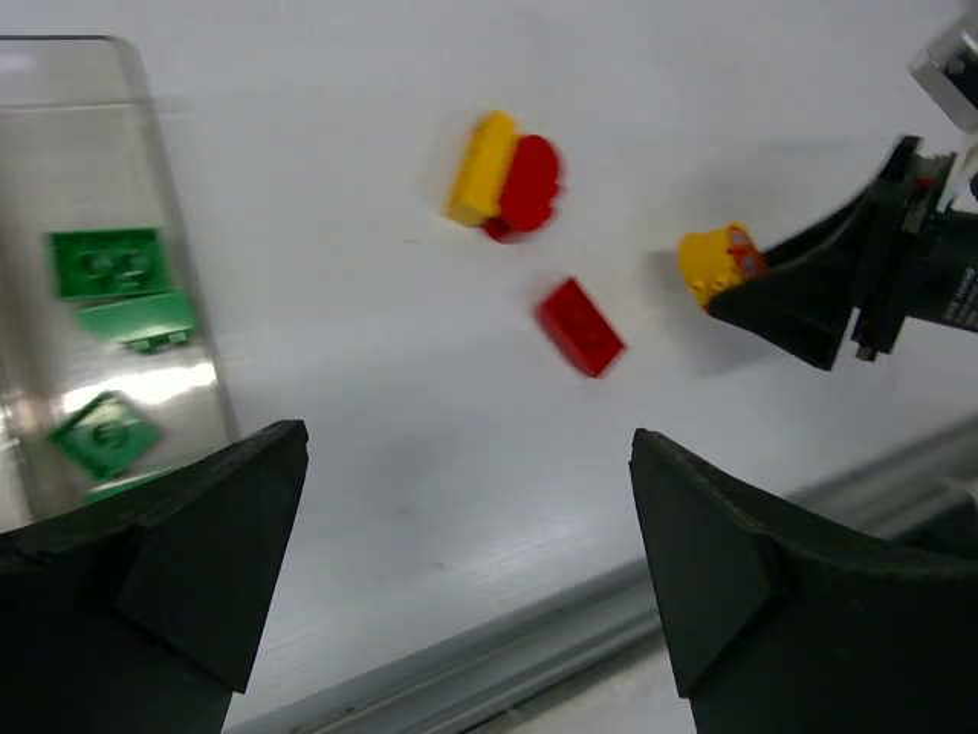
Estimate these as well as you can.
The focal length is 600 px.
Give me the side offset to the green lego @ (x=100, y=263), measured from the fingertips.
left 17.5 centimeters

Would the gripper still be short of the green lego @ (x=100, y=263) after advancing 28 centimeters in the direction it points? Write 1 for yes and 0 for no.
0

Am I, at my fingertips, closer than 49 centimeters to the yellow lego @ (x=474, y=202)? Write 1 for yes and 0 for no.
1

